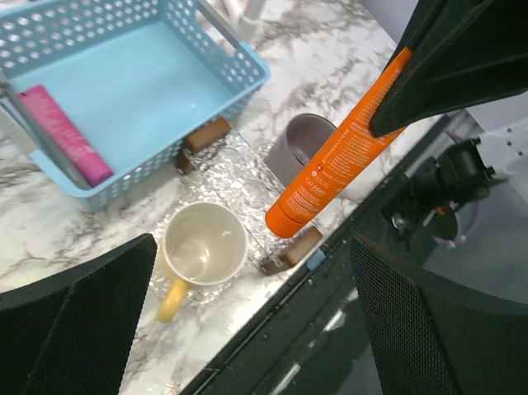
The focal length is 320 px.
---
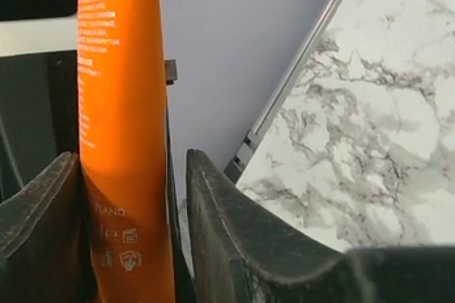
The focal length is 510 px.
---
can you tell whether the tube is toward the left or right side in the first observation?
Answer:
right
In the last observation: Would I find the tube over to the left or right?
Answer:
left
